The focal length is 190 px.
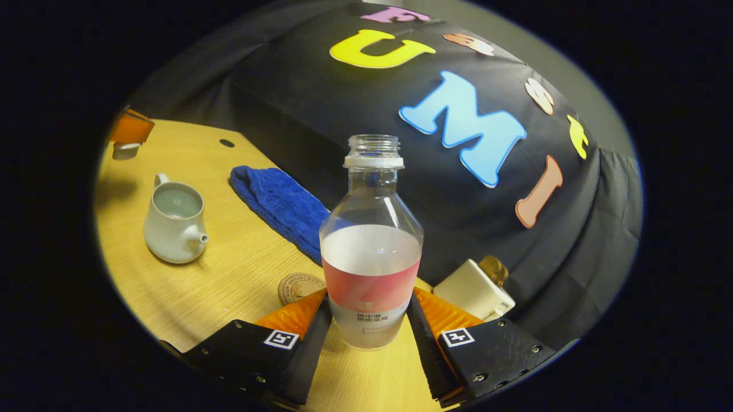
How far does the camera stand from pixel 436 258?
0.490 meters

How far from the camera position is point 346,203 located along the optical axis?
0.299 ft

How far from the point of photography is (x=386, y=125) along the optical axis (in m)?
0.435

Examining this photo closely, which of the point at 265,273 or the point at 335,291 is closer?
the point at 335,291

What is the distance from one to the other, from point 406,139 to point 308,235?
35.6 cm

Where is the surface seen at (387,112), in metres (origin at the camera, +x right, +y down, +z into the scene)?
(0.052, -0.300, 0.426)

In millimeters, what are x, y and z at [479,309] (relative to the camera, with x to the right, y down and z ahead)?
(212, 216, 256)

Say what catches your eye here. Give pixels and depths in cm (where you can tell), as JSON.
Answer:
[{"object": "coaster", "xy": [300, 286], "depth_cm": 19.0}, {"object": "teapot", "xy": [174, 222]}, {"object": "water bottle", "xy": [372, 245]}, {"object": "lid", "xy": [125, 150]}]

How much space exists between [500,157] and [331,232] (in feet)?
1.759

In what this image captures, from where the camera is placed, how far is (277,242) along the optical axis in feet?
0.797

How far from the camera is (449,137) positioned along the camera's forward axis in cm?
41.5

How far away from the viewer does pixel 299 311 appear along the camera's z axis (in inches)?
3.78

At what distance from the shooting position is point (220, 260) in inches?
5.67

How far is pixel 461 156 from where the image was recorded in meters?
0.422

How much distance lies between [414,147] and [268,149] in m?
0.458

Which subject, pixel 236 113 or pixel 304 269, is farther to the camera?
pixel 236 113

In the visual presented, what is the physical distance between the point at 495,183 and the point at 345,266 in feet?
1.673

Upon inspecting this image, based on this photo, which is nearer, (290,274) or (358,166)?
(358,166)
